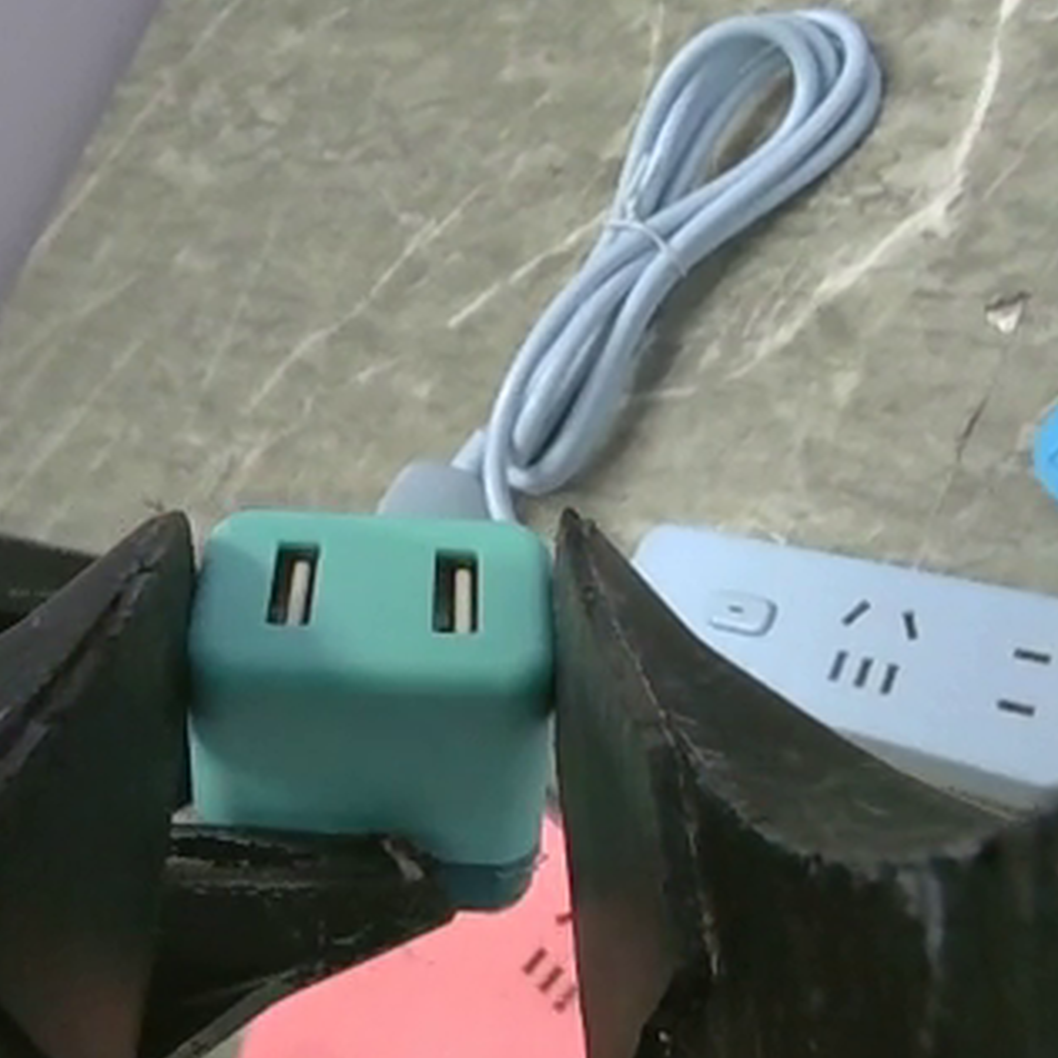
To guard the teal plug against a sideways collision with the white adapter, on which side of the teal plug should a bumper go, left or right?

right

Making a two-panel strip of the white adapter and the teal plug arranged as they are in the photo, which panel goes on the left, the white adapter or the teal plug?

the teal plug

In a coordinate system for this image where y increases upward, would the pink triangular power strip get a higher y value than the teal plug?

no

If a depth image from this camera shows near things brighter, would the pink triangular power strip appear darker than the teal plug?

yes

Reading the picture downward from its upper edge, which comes last, the pink triangular power strip or the white adapter?

the pink triangular power strip

